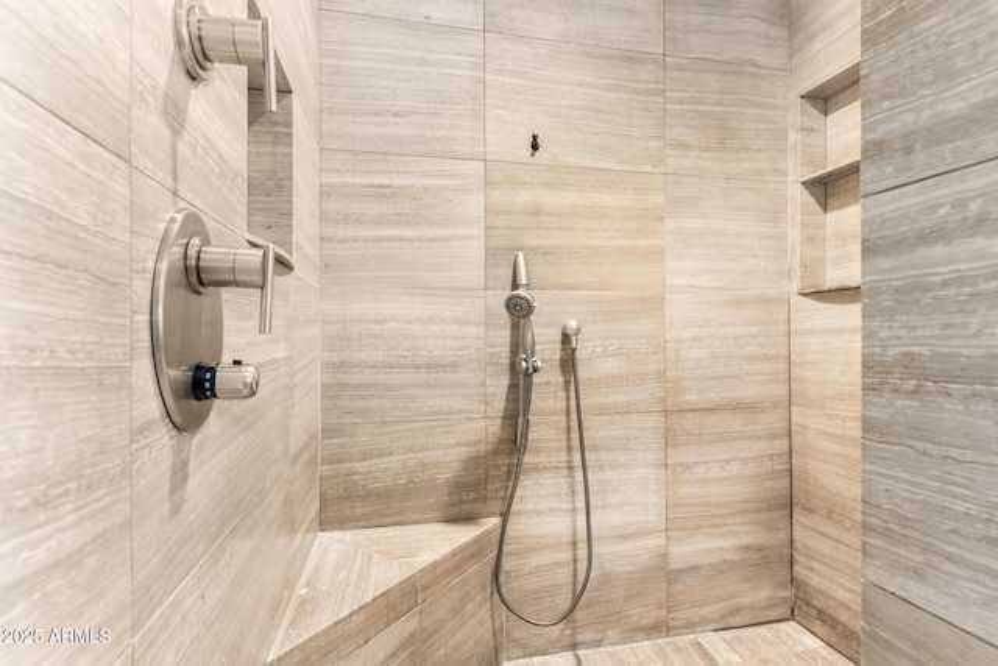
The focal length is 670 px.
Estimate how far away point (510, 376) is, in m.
1.57
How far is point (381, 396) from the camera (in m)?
1.49
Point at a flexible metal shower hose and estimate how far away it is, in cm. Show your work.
Position in the image: (513, 496)
Endpoints: (541, 624), (573, 350)
Size in pixels = √((573 - 541)² + (624 - 350)²) = 276 px
Physical size ≈ 62.7 cm
Distance = focal length · physical size / size in pixels = 670 · 62.7 / 276 = 152.2 cm
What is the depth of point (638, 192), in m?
1.64
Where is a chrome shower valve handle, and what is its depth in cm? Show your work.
Position in the image: (233, 272)
Endpoints: (186, 251), (273, 289)
Size in pixels = √((273 - 186)² + (289 - 251)²) = 95 px
Physical size ≈ 8.5 cm
Distance = focal length · physical size / size in pixels = 670 · 8.5 / 95 = 59.9 cm
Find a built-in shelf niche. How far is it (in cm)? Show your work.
Position in the image: (830, 184)
Endpoints: (827, 290), (836, 72)
Size in pixels = √((836 - 827)² + (290 - 72)²) = 218 px
Physical size ≈ 55.1 cm
Distance = focal length · physical size / size in pixels = 670 · 55.1 / 218 = 169.3 cm
